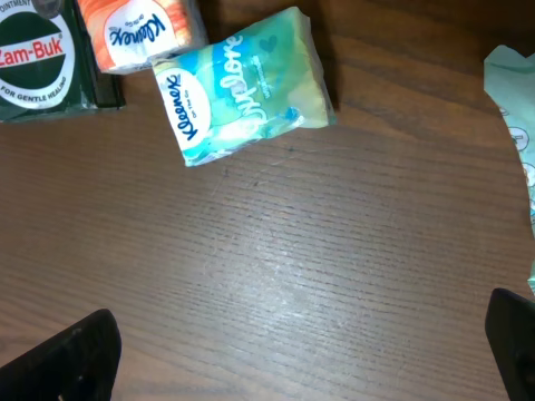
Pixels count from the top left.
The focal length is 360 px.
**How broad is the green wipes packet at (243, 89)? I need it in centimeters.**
The true width of the green wipes packet at (243, 89) is 4.4 centimeters.

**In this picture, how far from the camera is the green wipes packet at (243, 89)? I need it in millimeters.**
The green wipes packet at (243, 89) sits 154 millimeters from the camera.

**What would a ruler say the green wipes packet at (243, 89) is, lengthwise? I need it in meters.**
The estimated length of the green wipes packet at (243, 89) is 0.072 meters.

